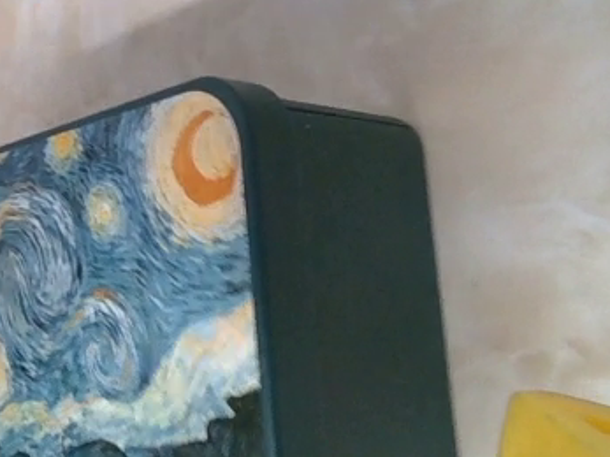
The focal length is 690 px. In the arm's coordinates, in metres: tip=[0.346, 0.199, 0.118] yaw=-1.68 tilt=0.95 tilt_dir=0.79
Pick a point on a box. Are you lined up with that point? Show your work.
Box: at (185, 373)
Spot straight below the gripper: (537, 333)
Offset right in the image ≈ -0.043 m
Offset up in the image ≈ -0.005 m
Image right, in the arm's axes = (cos(yaw), sin(yaw)) = (cos(-1.68), sin(-1.68)) = (-0.109, -0.994)
Image up, in the arm's axes = (-sin(yaw), cos(yaw)) = (0.994, -0.109)
Move = offset right × image right + offset up × image up = -0.043 × (-0.109, -0.994) + (-0.005) × (0.994, -0.109) = (0.000, 0.043) m
Target = tip + move = (0.346, 0.199) + (0.000, 0.043) = (0.346, 0.242) m
Length of the move = √(0.000² + 0.043²) = 0.043 m
Lined up (within 0.02 m)? 0.043 ≥ 0.02, so no
